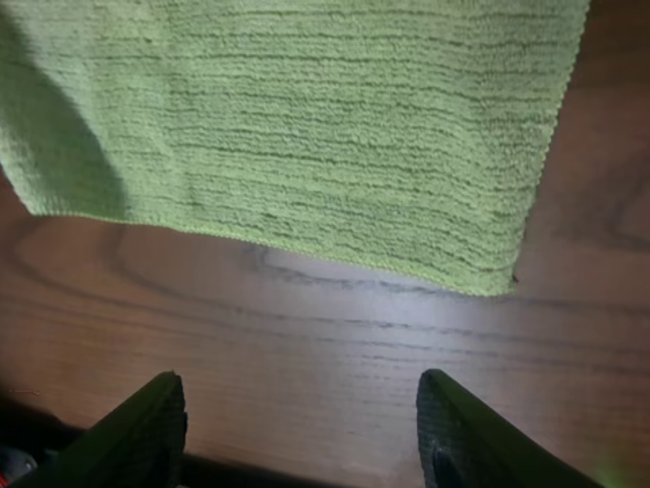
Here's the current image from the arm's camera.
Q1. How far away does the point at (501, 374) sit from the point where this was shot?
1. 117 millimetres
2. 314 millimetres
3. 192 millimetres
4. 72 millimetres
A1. 3

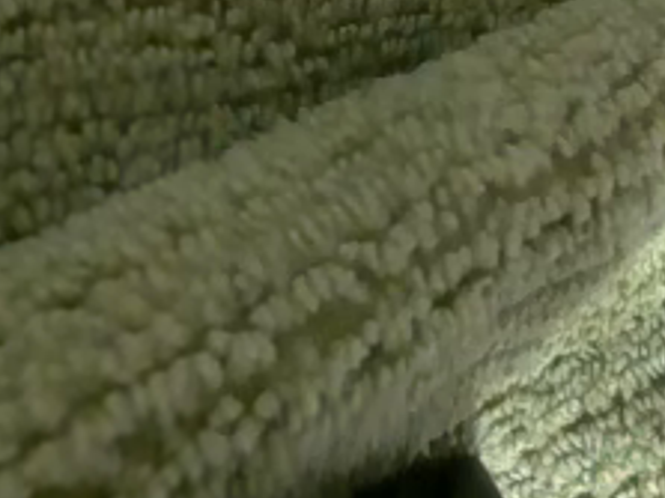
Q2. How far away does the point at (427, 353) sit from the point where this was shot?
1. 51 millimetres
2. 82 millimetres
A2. 2

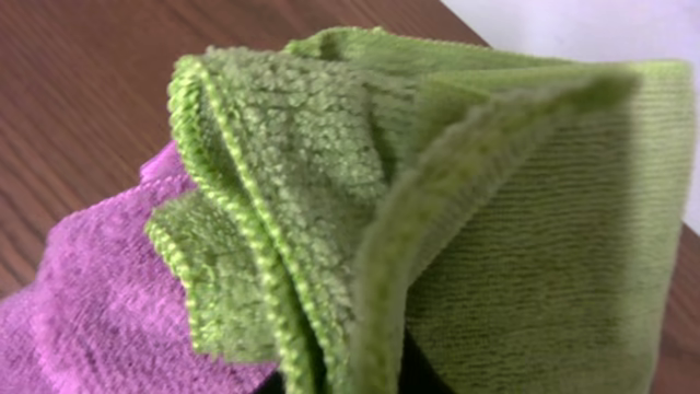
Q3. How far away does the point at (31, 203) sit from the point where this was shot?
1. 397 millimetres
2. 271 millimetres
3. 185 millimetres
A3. 3

